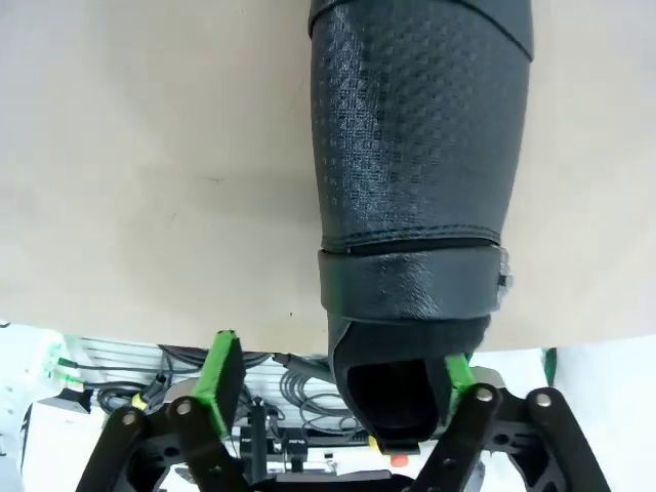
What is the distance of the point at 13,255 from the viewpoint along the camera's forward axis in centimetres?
19.9

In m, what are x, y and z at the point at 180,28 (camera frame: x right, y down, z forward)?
(-0.060, -0.093, 0.123)

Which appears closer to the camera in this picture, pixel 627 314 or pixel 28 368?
pixel 627 314

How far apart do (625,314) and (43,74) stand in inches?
19.75

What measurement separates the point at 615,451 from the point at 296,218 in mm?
1764

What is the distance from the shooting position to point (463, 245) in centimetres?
11.1

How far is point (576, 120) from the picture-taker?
158mm

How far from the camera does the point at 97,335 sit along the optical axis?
0.871 feet

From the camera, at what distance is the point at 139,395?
580mm

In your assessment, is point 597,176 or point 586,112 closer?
point 586,112

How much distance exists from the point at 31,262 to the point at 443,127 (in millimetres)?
271

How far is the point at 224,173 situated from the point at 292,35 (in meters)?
0.075

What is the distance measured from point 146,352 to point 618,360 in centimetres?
181.1

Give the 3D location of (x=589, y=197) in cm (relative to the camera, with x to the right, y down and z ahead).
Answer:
(16.6, -3.8, 19.4)

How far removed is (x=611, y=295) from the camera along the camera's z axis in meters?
0.271

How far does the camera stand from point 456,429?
0.081 m

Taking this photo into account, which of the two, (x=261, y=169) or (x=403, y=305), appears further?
(x=261, y=169)

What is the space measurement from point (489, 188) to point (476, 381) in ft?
0.204

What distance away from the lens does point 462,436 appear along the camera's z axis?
7.9cm

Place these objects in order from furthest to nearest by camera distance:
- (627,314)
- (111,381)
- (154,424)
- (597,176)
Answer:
(111,381) > (627,314) > (597,176) > (154,424)

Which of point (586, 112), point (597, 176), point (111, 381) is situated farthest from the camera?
point (111, 381)

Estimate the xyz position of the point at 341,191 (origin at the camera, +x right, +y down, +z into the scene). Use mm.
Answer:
(4, -20, 113)

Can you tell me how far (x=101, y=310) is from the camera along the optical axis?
24.3 centimetres
